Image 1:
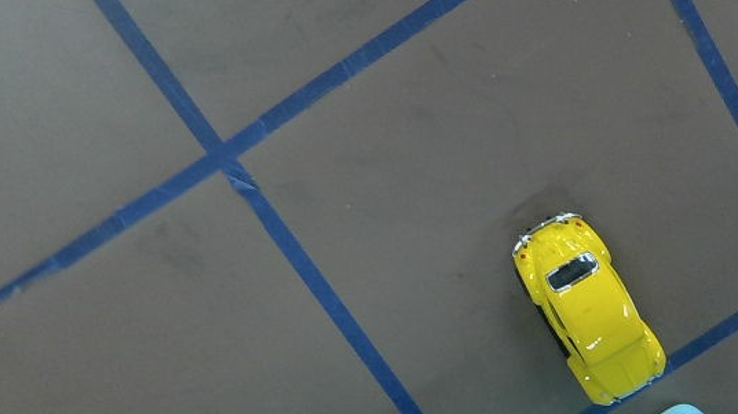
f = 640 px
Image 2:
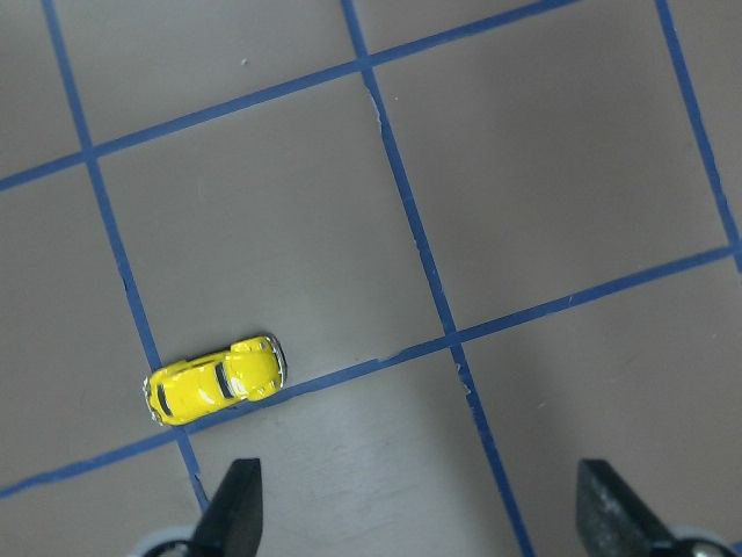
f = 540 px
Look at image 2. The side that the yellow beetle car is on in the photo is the left.
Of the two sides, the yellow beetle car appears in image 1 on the right.
